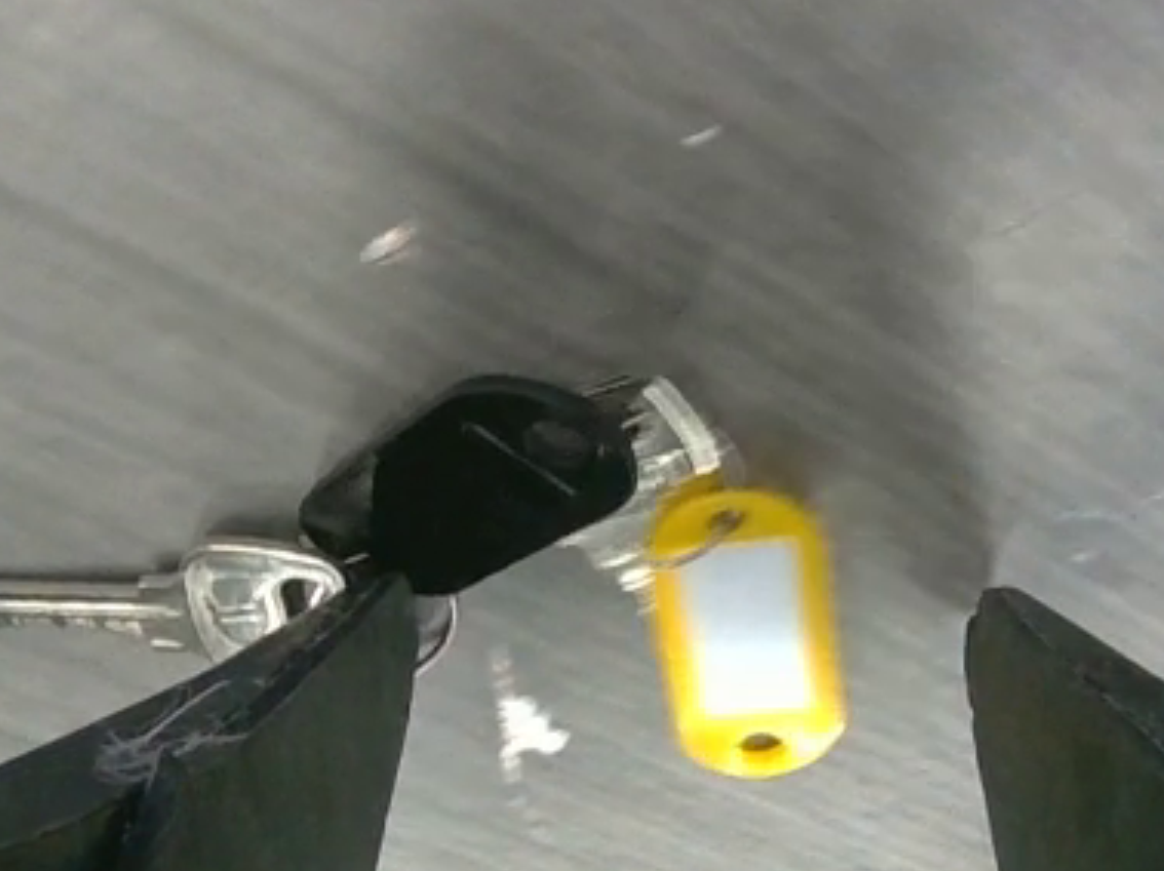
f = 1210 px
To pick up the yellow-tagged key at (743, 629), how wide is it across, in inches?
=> The yellow-tagged key at (743, 629) has a width of 0.9 inches.
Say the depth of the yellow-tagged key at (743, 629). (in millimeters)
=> From the lens, the yellow-tagged key at (743, 629) is about 149 millimeters away.
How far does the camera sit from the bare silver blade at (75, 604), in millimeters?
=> The bare silver blade at (75, 604) sits 147 millimeters from the camera.
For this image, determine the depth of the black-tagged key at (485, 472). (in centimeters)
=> The black-tagged key at (485, 472) is at a depth of 13.6 centimeters.
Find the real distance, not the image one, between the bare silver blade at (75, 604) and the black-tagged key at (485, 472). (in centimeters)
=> distance from the bare silver blade at (75, 604) to the black-tagged key at (485, 472) is roughly 5.6 centimeters
